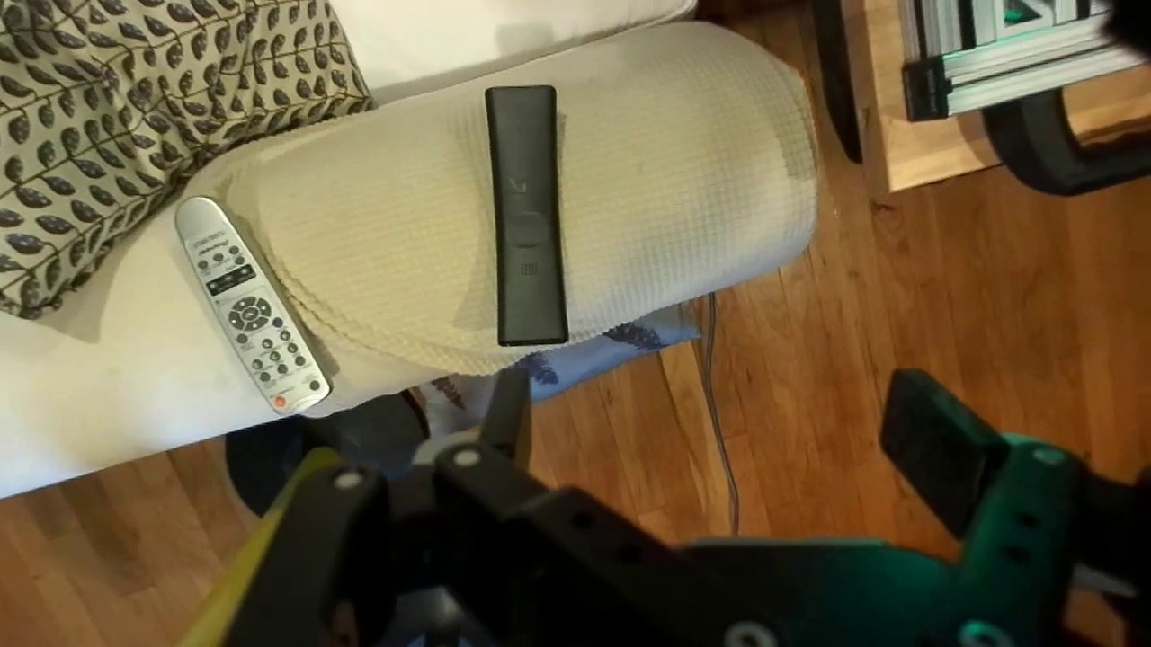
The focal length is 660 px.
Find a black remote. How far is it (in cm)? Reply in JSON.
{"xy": [521, 106], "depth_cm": 47.8}
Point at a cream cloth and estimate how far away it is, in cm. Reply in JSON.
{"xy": [357, 191], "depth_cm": 50.1}
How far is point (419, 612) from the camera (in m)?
1.230
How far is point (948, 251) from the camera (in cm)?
124.0
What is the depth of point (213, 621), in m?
0.692
